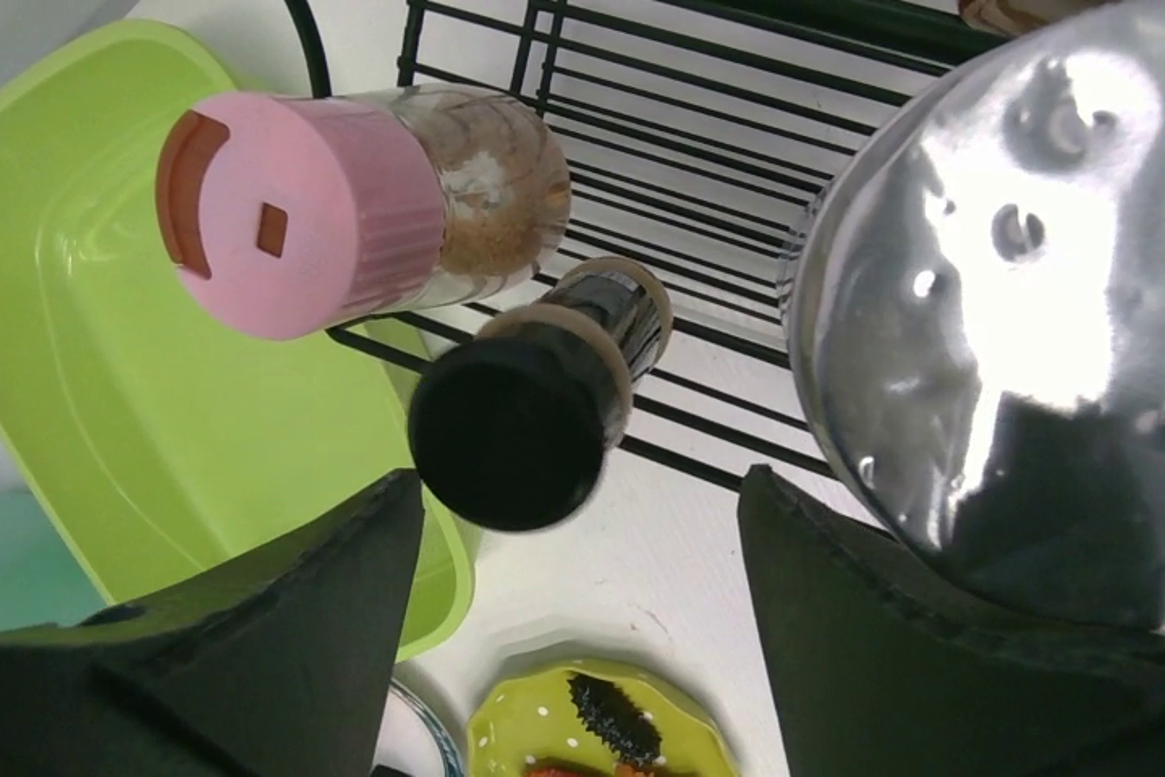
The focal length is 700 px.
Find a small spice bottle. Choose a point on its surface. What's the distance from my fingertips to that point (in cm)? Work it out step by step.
Where the fingertips would meet: at (581, 478), depth ≈ 14.9 cm
Small spice bottle: at (372, 203), depth ≈ 12.9 cm
Ahead = object depth - fingertip depth = 12.9 - 14.9 = -2.0 cm
Right of the fingertips ≈ -3.8 cm
Down from the fingertips ≈ -5.3 cm
Total distance = sqrt(ahead^2 + right^2 + down^2) = sqrt((-2.0)^2 + (-3.8)^2 + (-5.3)^2) = 6.8 cm
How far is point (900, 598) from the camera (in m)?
0.079
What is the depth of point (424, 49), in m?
0.359
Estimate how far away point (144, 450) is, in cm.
48.8
